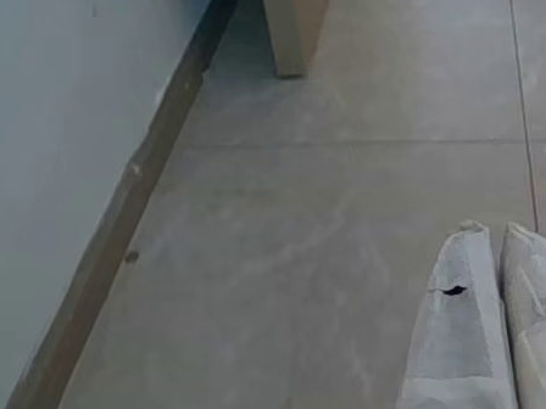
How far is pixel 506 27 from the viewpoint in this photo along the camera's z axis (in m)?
1.602

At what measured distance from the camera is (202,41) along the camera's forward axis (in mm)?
1611

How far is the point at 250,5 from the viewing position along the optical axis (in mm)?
1818

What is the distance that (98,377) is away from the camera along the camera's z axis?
1.027 metres

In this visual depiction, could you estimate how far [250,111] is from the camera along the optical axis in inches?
58.14

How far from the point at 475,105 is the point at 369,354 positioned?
1.981 feet

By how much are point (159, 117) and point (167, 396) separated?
54.7 cm

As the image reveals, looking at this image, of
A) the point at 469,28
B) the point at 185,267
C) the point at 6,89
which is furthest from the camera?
the point at 469,28

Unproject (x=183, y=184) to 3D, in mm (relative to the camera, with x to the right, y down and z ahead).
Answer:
(-137, -29, 1334)

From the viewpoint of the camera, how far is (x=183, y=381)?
39.29 inches

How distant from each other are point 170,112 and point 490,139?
1.784 ft

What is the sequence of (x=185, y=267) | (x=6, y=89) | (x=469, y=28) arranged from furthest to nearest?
(x=469, y=28) → (x=185, y=267) → (x=6, y=89)

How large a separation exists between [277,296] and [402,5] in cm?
89.2

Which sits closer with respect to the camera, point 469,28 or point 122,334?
point 122,334

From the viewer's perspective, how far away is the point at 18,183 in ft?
3.163

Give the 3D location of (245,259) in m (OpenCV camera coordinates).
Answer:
(-0.036, 0.081, 1.164)

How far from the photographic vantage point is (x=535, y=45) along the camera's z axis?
1.533 metres

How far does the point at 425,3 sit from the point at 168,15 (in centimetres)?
57.8

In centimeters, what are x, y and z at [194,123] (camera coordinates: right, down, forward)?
(-13.0, -13.9, 147.1)

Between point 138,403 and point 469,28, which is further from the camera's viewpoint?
point 469,28

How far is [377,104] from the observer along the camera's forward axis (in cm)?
144.2

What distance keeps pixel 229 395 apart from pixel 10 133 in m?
0.383
